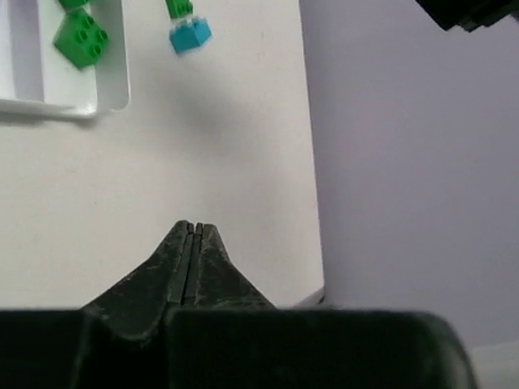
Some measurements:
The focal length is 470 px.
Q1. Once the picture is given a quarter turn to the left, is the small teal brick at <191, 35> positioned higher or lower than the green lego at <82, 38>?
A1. higher

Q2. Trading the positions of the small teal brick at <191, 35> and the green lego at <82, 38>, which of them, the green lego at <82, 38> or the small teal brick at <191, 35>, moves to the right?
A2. the green lego

